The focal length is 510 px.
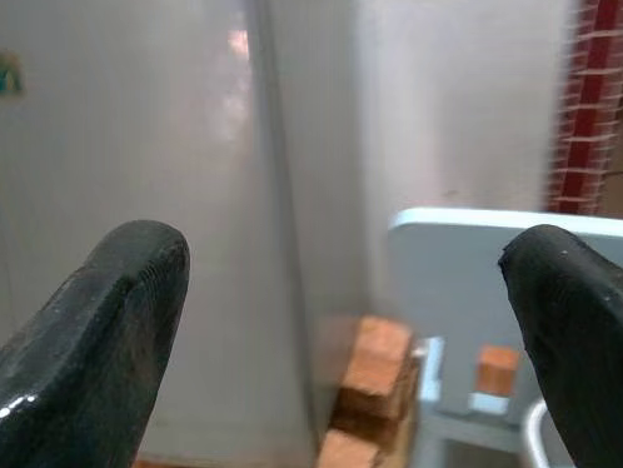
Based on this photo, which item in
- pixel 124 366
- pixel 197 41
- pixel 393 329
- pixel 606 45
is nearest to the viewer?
pixel 124 366

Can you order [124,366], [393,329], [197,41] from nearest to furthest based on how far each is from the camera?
[124,366], [197,41], [393,329]

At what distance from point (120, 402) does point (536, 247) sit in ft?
0.24

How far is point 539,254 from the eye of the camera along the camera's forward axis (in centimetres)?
9.2

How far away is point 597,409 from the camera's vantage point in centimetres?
7.4

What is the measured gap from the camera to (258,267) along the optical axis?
1.821ft

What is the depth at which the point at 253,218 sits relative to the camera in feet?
1.72

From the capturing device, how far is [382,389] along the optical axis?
2.979 ft

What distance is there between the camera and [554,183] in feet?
2.65

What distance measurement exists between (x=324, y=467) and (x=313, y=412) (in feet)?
0.36

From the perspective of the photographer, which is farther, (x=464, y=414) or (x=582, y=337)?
(x=464, y=414)

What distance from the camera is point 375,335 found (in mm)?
1010

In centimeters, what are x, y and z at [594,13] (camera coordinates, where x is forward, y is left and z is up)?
(65.7, -36.7, 28.6)

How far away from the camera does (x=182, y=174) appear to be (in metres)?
0.52

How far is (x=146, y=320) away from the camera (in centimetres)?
7.8

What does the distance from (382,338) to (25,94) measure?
0.74 m

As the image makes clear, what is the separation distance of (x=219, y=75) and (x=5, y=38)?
221mm

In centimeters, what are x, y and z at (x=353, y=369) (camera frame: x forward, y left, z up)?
(93.9, -7.6, -24.8)

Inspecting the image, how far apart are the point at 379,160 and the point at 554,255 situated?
0.84 metres

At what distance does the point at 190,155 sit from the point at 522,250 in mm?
444

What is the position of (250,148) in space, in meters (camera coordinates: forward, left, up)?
(0.483, 0.058, 0.082)

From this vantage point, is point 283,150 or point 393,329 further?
point 393,329

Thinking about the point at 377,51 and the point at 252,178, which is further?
the point at 377,51
